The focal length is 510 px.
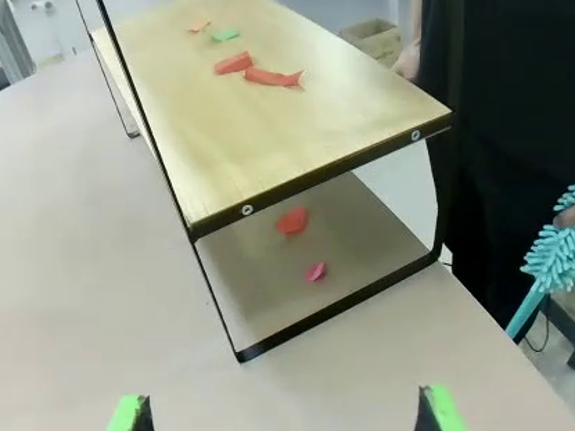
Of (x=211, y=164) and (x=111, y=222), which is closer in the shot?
(x=211, y=164)

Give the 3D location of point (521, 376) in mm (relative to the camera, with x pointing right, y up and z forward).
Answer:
(181, -118, 346)

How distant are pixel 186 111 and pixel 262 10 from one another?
18.5 cm

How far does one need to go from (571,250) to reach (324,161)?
46.4 centimetres

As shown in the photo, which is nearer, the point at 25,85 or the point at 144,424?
the point at 144,424

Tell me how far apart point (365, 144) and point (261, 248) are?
0.21 metres

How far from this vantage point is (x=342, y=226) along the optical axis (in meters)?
0.49

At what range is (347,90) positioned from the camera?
0.36 meters

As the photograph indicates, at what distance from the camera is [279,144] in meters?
0.33

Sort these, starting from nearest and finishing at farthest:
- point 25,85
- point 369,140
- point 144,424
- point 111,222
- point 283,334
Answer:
1. point 144,424
2. point 369,140
3. point 283,334
4. point 111,222
5. point 25,85

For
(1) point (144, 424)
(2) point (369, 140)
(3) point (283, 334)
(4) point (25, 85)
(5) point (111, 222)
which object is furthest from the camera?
(4) point (25, 85)

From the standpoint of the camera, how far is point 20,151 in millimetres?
769

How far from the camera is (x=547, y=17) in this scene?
0.46m

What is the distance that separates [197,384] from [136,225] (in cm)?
22.8

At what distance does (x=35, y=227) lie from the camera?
609 mm

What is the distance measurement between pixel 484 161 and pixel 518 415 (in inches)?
15.18

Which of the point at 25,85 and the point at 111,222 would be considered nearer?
the point at 111,222

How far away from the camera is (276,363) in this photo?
0.40 meters

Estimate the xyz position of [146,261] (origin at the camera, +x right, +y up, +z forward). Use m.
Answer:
(-0.148, -0.047, 0.515)

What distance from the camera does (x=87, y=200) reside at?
24.40 inches

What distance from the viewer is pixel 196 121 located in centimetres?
38.2

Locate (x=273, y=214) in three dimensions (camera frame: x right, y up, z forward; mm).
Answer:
(-14, 2, 523)

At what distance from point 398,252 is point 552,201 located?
286 mm
